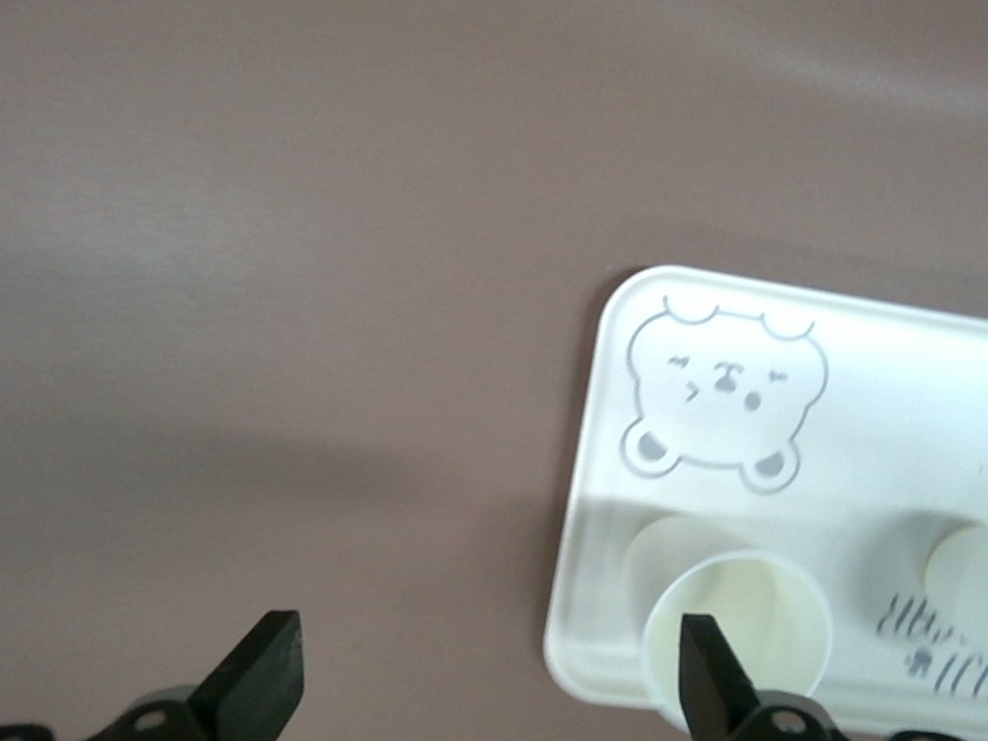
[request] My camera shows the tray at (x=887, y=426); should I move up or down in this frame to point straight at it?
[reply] It has to go up to point at the tray at (x=887, y=426).
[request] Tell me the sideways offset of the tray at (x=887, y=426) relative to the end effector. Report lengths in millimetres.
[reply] 194mm to the right, more or less.
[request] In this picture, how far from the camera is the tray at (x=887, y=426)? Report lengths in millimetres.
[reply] It's roughly 330mm from the lens.
